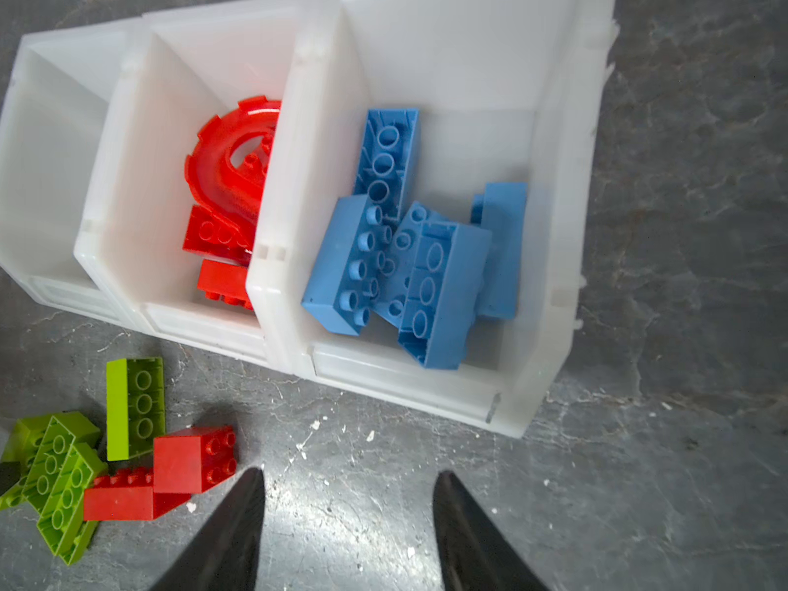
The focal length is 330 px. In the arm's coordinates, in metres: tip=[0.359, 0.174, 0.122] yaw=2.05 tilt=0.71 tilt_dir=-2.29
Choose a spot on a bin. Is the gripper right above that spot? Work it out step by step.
Bin: at (399, 376)
Where the gripper would land: (412, 422)
Gap right in the picture ≈ 0.000 m
Gap up in the picture ≈ 0.027 m
Picture right, in the arm's axes = (cos(yaw), sin(yaw)) = (cos(2.05), sin(2.05)) = (-0.461, 0.887)
Picture up, in the arm's axes = (-sin(yaw), cos(yaw)) = (-0.887, -0.461)
Move = gap right × picture right + gap up × picture up = 0.000 × (-0.461, 0.887) + 0.027 × (-0.887, -0.461) = (-0.024, -0.012) m
Target = tip + move = (0.359, 0.174) + (-0.024, -0.012) = (0.335, 0.162) m
Distance to move = √((-0.024)² + (-0.012)²) = 0.027 m
Lined up (within 0.02 m)? 0.027 ≥ 0.02, so no
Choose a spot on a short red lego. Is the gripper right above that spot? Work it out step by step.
Short red lego: at (193, 461)
Where the gripper would land: (412, 422)
Gap right in the picture ≈ -0.129 m
Gap up in the picture ≈ -0.023 m
Picture right, in the arm's axes = (cos(yaw), sin(yaw)) = (cos(2.05), sin(2.05)) = (-0.461, 0.887)
Picture up, in the arm's axes = (-sin(yaw), cos(yaw)) = (-0.887, -0.461)
Move = gap right × picture right + gap up × picture up = -0.129 × (-0.461, 0.887) + (-0.023) × (-0.887, -0.461) = (0.080, -0.104) m
Target = tip + move = (0.359, 0.174) + (0.080, -0.104) = (0.439, 0.070) m
Distance to move = √(0.080² + (-0.104)²) = 0.131 m
Lined up (within 0.02 m)? 0.131 ≥ 0.02, so no
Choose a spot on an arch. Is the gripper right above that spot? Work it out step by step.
Arch: at (226, 153)
Where the gripper would land: (412, 422)
Gap right in the picture ≈ -0.112 m
Gap up in the picture ≈ 0.158 m
Picture right, in the arm's axes = (cos(yaw), sin(yaw)) = (cos(2.05), sin(2.05)) = (-0.461, 0.887)
Picture up, in the arm's axes = (-sin(yaw), cos(yaw)) = (-0.887, -0.461)
Move = gap right × picture right + gap up × picture up = -0.112 × (-0.461, 0.887) + 0.158 × (-0.887, -0.461) = (-0.089, -0.172) m
Target = tip + move = (0.359, 0.174) + (-0.089, -0.172) = (0.270, 0.002) m
Distance to move = √((-0.089)² + (-0.172)²) = 0.194 m
Lined up (within 0.02 m)? 0.194 ≥ 0.02, so no
